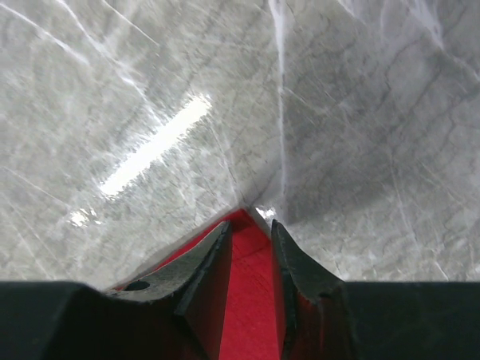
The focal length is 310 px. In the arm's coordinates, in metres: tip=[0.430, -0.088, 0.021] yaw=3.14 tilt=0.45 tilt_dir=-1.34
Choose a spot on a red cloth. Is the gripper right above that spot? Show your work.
Red cloth: pixel (249, 351)
Where the gripper would land: (252, 220)
Error right in the picture ≈ -0.004 m
Error up in the picture ≈ -0.096 m
Picture right, in the arm's axes = (cos(yaw), sin(yaw)) = (cos(3.14), sin(3.14)) = (-1.000, 0.002)
Picture up, in the arm's axes = (-sin(yaw), cos(yaw)) = (-0.002, -1.000)
Move = error right * picture right + error up * picture up = -0.004 * (-1.000, 0.002) + (-0.096) * (-0.002, -1.000) = (0.004, 0.096) m
Target = tip + move = (0.430, -0.088) + (0.004, 0.096) = (0.434, 0.008) m
Length of the move = sqrt(0.004^2 + 0.096^2) = 0.096 m
Lined up (within 0.02 m)? 0.096 >= 0.02, so no
